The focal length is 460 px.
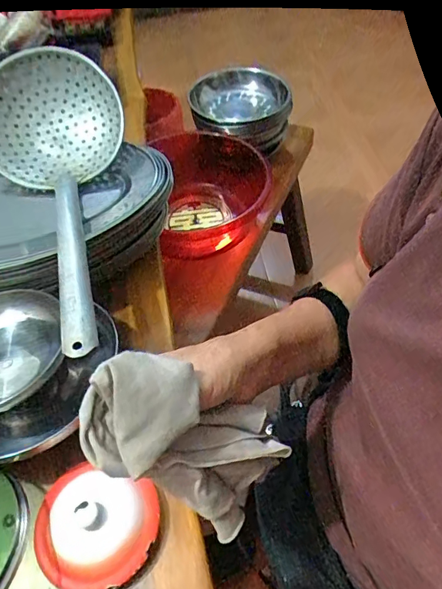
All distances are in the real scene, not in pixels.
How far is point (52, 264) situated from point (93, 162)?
17.2 centimetres

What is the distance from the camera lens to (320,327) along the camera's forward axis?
39.6 cm

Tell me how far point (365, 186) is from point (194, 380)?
1889 mm

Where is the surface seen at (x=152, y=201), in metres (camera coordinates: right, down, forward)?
(-0.080, -0.108, 0.537)

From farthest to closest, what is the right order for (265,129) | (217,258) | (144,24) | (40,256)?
(144,24) > (265,129) > (217,258) > (40,256)

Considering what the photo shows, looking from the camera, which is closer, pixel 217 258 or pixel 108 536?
pixel 108 536

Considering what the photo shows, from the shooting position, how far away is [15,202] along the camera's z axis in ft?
1.865

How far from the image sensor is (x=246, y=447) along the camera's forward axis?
1.045 feet

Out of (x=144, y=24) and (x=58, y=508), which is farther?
(x=144, y=24)

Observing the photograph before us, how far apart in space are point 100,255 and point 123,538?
0.922 feet

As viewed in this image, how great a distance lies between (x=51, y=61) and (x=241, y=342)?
436mm

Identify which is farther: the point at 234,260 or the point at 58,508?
the point at 234,260

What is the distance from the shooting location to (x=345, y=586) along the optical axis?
0.413 meters

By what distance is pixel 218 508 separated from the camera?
1.027ft

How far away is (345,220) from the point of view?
1932 mm

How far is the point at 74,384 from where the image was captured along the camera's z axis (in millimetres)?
451

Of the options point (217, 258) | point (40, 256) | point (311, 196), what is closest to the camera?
point (40, 256)

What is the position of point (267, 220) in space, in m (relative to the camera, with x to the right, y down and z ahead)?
(0.102, -0.164, 1.013)

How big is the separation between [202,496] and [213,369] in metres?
0.084

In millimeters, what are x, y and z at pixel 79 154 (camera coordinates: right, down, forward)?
(-182, -179, 587)

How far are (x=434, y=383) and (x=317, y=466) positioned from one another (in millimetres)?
243

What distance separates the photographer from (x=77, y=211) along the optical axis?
1.702 feet

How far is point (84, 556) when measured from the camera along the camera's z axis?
362 mm
